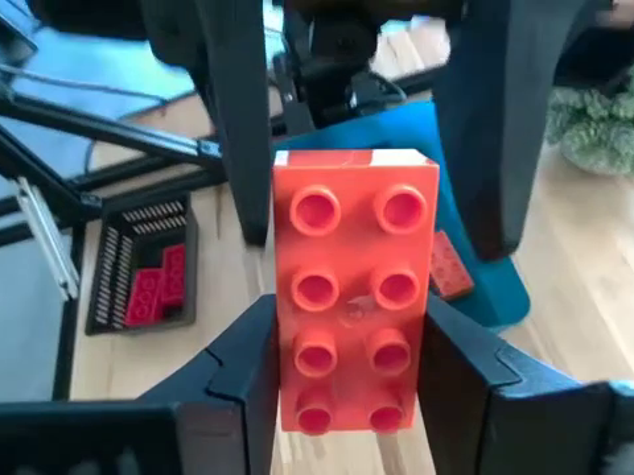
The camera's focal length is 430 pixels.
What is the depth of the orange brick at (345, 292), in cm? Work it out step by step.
Real size ≈ 3.0 cm
Edge pixels: (278, 292), (425, 292)
Size in the image = 425 - 278 = 147 px
Distance from the camera = focal length * real size / size in the image = 430 * 3.0 / 147 = 8.8 cm
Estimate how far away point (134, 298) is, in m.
0.472
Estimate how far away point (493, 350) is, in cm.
7.3
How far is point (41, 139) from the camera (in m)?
0.622
